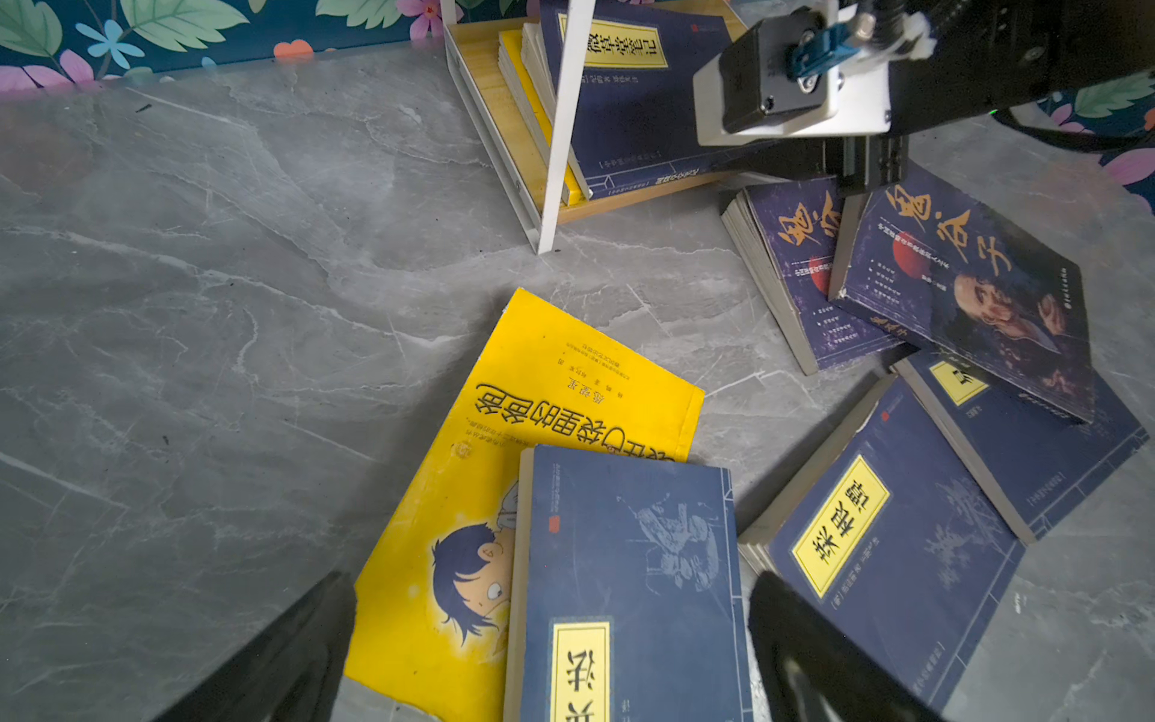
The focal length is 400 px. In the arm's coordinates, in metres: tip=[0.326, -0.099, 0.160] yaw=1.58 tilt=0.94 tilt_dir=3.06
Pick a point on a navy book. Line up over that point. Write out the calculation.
Navy book: at (627, 627)
Where the gripper would land: (523, 591)
Gap right in the picture ≈ 0.053 m
Gap up in the picture ≈ -0.015 m
Picture right, in the arm's axes = (cos(yaw), sin(yaw)) = (cos(1.58), sin(1.58)) = (-0.009, 1.000)
Picture up, in the arm's axes = (-sin(yaw), cos(yaw)) = (-1.000, -0.009)
Move = gap right × picture right + gap up × picture up = 0.053 × (-0.009, 1.000) + (-0.015) × (-1.000, -0.009) = (0.015, 0.053) m
New position = tip + move = (0.326, -0.099) + (0.015, 0.053) = (0.341, -0.046) m
Distance to move = √(0.015² + 0.053²) = 0.055 m
Lined up already (within 0.02 m)? 0.055 ≥ 0.02, so no
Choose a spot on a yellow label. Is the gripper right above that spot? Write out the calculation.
Yellow label: at (860, 494)
Where the gripper would land: (523, 591)
Gap right in the picture ≈ 0.218 m
Gap up in the picture ≈ 0.049 m
Picture right, in the arm's axes = (cos(yaw), sin(yaw)) = (cos(1.58), sin(1.58)) = (-0.009, 1.000)
Picture up, in the arm's axes = (-sin(yaw), cos(yaw)) = (-1.000, -0.009)
Move = gap right × picture right + gap up × picture up = 0.218 × (-0.009, 1.000) + 0.049 × (-1.000, -0.009) = (-0.051, 0.218) m
New position = tip + move = (0.326, -0.099) + (-0.051, 0.218) = (0.275, 0.119) m
Distance to move = √((-0.051)² + 0.218²) = 0.224 m
Lined up (within 0.02 m)? 0.224 ≥ 0.02, so no
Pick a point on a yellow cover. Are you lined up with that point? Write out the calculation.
Yellow cover: at (559, 387)
Where the gripper would land: (523, 591)
Gap right in the picture ≈ 0.021 m
Gap up in the picture ≈ 0.105 m
Picture right, in the arm's axes = (cos(yaw), sin(yaw)) = (cos(1.58), sin(1.58)) = (-0.009, 1.000)
Picture up, in the arm's axes = (-sin(yaw), cos(yaw)) = (-1.000, -0.009)
Move = gap right × picture right + gap up × picture up = 0.021 × (-0.009, 1.000) + 0.105 × (-1.000, -0.009) = (-0.105, 0.020) m
New position = tip + move = (0.326, -0.099) + (-0.105, 0.020) = (0.221, -0.079) m
Distance to move = √((-0.105)² + 0.020²) = 0.107 m
Lined up (within 0.02 m)? 0.107 ≥ 0.02, so no
